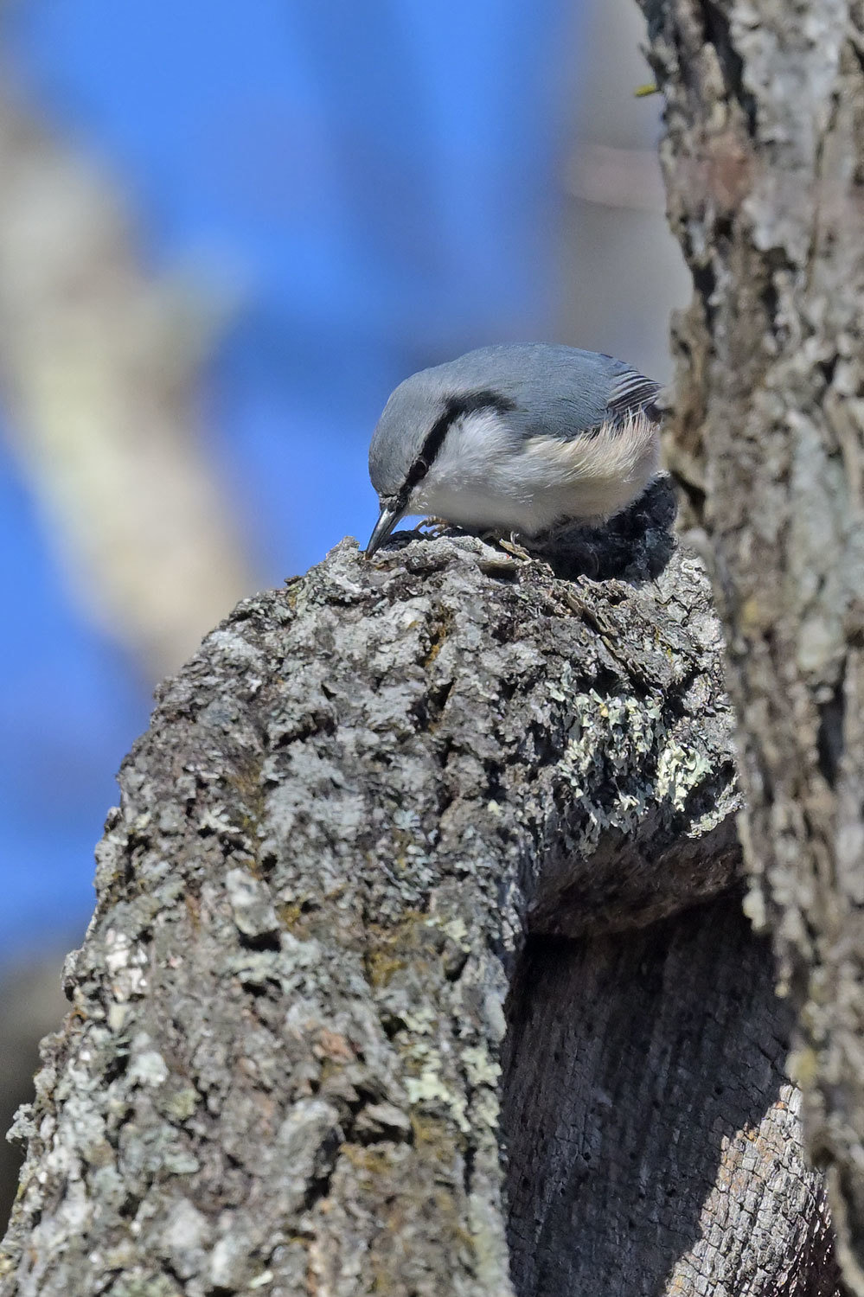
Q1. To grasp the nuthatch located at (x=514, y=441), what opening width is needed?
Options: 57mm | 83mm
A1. 57mm

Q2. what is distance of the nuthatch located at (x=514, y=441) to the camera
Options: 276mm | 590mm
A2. 590mm

